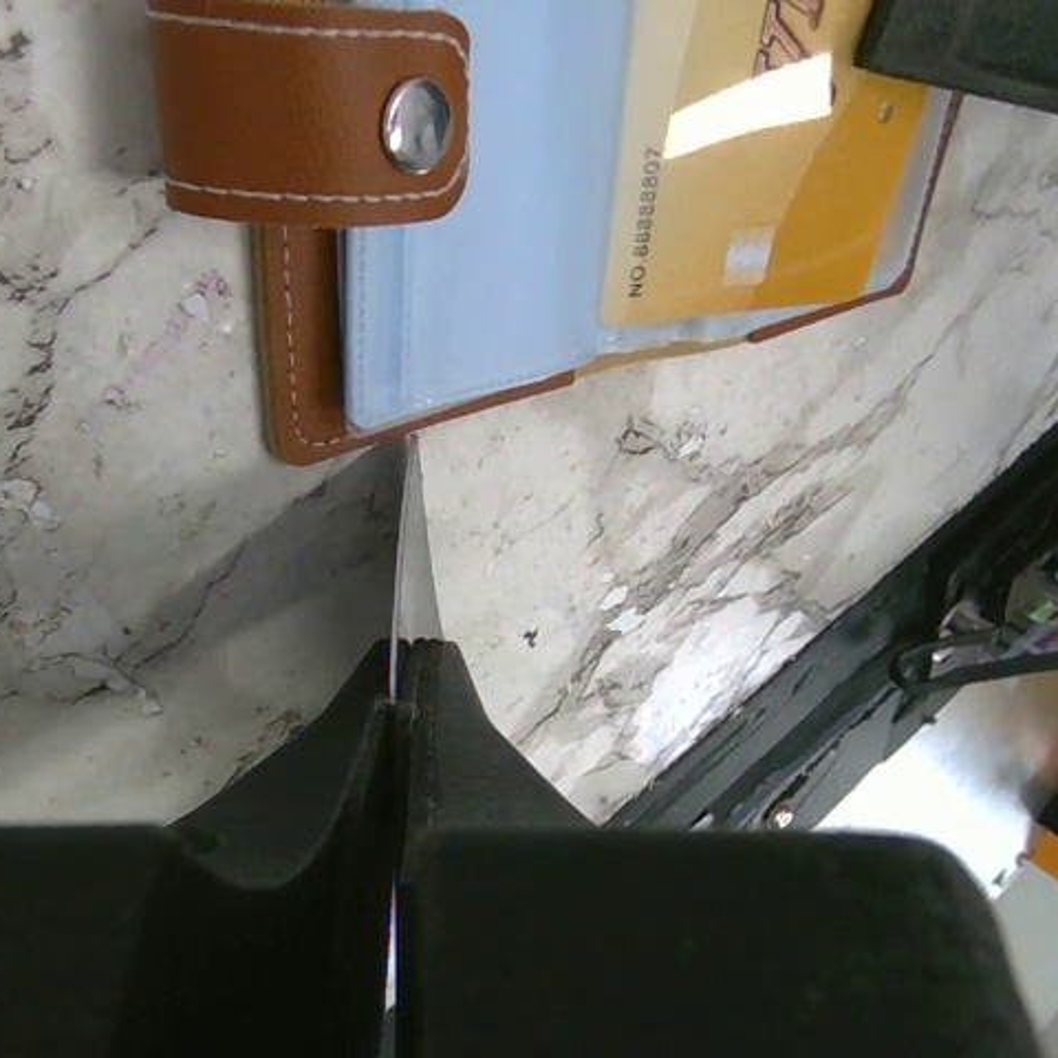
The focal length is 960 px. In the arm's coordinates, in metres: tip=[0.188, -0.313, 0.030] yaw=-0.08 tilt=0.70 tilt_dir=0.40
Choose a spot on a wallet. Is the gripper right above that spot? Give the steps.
Wallet: pixel (662, 199)
Where the gripper would land: (335, 594)
Error right in the image ≈ 0.054 m
Error up in the image ≈ 0.062 m
Image right, in the arm's axes = (cos(yaw), sin(yaw)) = (cos(-0.08), sin(-0.08)) = (0.997, -0.080)
Image up, in the arm's axes = (-sin(yaw), cos(yaw)) = (0.080, 0.997)
Move = error right × image right + error up × image up = 0.054 × (0.997, -0.080) + 0.062 × (0.080, 0.997) = (0.059, 0.057) m
New position = tip + move = (0.188, -0.313) + (0.059, 0.057) = (0.247, -0.256) m
Distance to move = √(0.059² + 0.057²) = 0.082 m
Lined up (within 0.02 m)? 0.082 ≥ 0.02, so no
